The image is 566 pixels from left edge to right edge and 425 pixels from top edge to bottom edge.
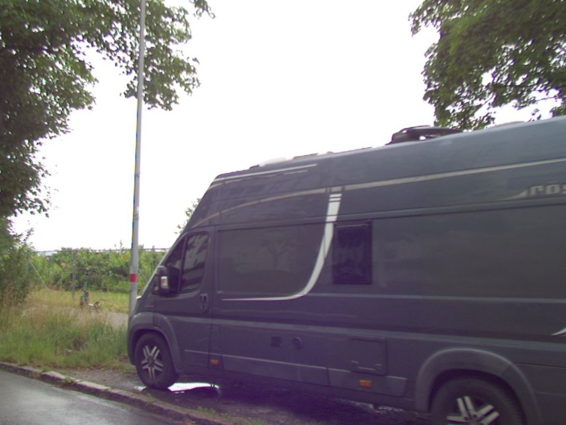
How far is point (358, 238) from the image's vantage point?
514 cm

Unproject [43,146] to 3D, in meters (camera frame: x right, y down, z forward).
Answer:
(-5.65, -1.53, 12.60)

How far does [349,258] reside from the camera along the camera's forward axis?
5.17 metres

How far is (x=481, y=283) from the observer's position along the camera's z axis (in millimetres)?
4355

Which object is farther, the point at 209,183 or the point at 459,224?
the point at 209,183

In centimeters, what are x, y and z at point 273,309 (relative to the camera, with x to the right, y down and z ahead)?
(-10, 96, 551)

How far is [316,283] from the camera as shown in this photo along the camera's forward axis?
5229 mm

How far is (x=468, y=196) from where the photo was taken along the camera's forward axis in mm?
4491

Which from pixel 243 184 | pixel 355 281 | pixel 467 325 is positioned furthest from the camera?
pixel 243 184

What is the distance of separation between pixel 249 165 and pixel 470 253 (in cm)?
268

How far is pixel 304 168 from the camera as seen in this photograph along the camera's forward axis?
18.1ft

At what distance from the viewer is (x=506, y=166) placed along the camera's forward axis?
440 centimetres

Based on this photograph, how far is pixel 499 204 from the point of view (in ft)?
14.3

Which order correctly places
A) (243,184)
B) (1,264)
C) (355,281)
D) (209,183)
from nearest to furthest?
(355,281) → (243,184) → (209,183) → (1,264)

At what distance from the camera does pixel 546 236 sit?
4.18 m

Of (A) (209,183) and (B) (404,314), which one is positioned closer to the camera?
(B) (404,314)

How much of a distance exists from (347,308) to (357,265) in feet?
1.28

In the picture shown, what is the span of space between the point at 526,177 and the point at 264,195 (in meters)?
2.54

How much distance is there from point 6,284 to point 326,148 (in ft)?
29.8

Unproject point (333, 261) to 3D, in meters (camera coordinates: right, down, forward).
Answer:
(0.47, 0.45, 5.14)

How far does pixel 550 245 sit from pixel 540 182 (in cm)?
45

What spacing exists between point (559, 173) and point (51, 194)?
482 inches

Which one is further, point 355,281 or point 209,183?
point 209,183
